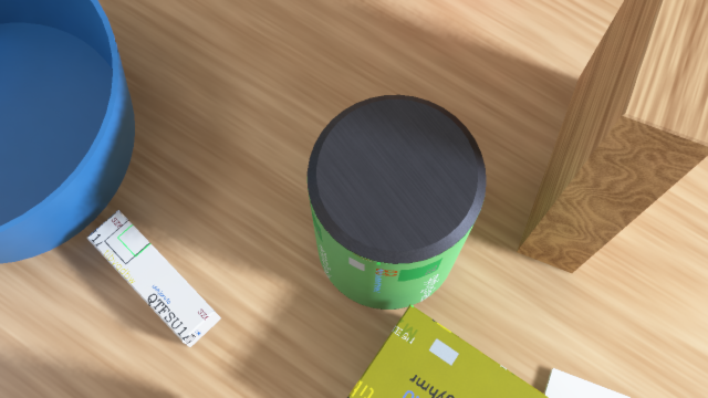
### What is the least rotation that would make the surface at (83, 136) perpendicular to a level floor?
Around 90°

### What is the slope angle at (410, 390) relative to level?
Around 0°

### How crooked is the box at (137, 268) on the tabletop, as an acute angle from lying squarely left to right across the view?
Around 45°

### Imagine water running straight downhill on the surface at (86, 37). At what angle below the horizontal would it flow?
Around 81°

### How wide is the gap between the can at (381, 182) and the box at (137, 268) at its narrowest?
Around 0.059 m

